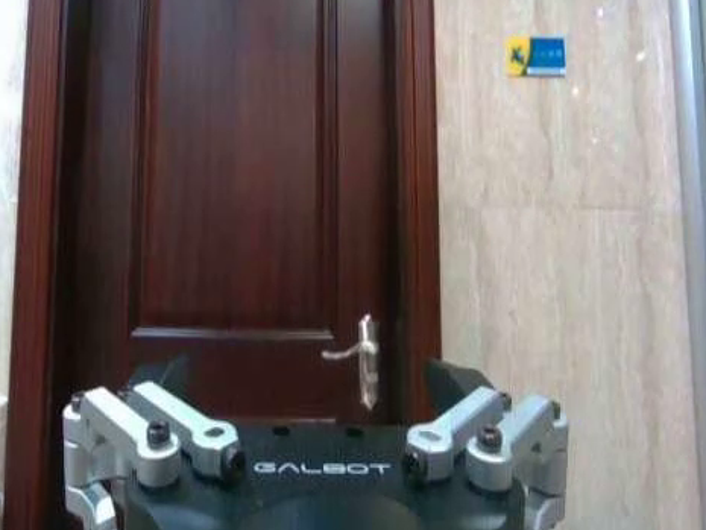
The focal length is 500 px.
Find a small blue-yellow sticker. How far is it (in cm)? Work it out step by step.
Location: (533, 55)
Edges: (507, 56), (565, 56)
Span in pixels = 565 - 507 = 58 px
Real span ≈ 11.9 cm
Distance = focal length * real span / span in pixels = 500 * 11.9 / 58 = 102.6 cm
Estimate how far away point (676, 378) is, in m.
0.942
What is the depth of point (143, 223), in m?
1.058
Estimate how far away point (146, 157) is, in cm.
107.2
